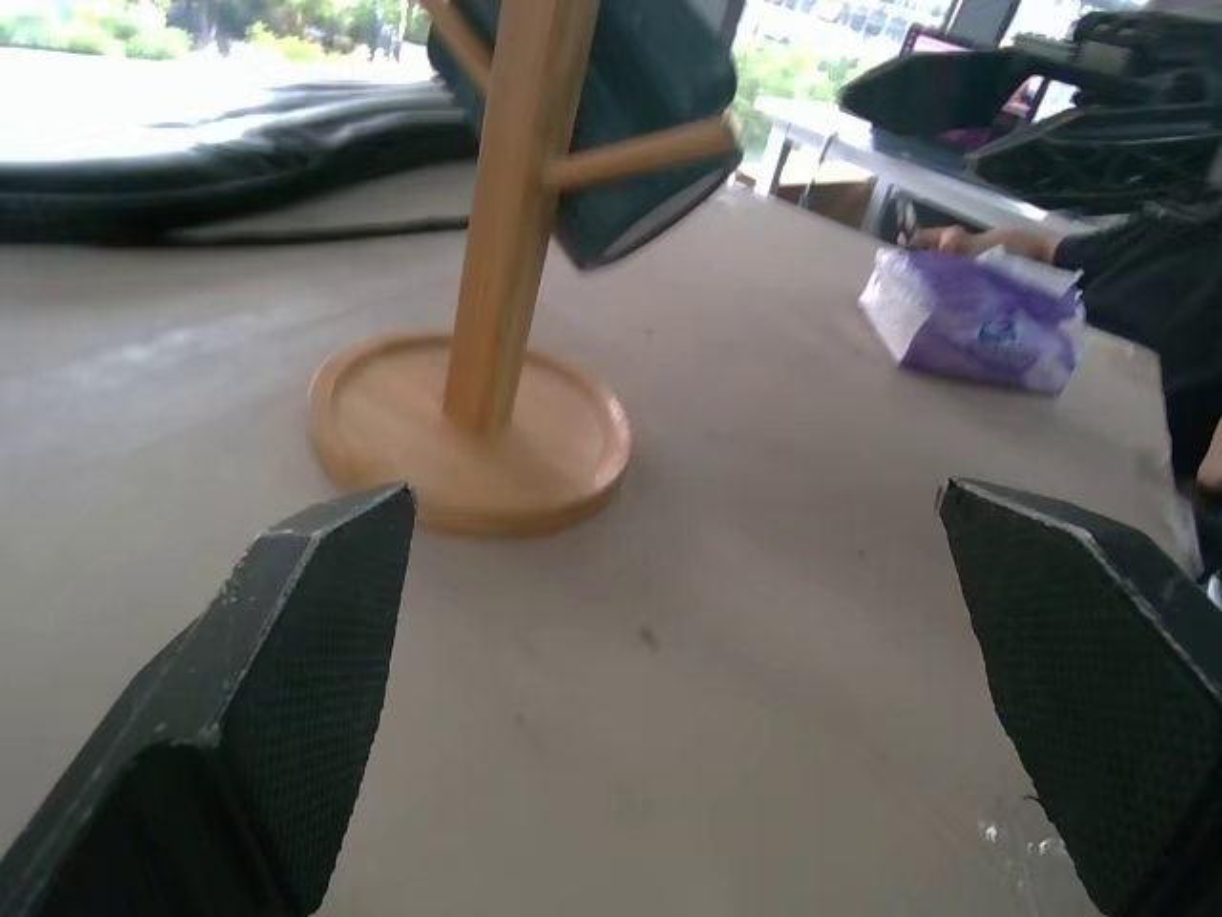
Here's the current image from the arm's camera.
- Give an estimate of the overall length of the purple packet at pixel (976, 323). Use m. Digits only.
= 0.141
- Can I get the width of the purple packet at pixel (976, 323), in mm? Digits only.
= 78
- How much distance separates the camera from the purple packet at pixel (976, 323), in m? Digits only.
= 0.455
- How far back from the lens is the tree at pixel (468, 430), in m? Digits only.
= 0.280
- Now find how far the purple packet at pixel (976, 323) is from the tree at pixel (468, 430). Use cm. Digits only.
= 33.4
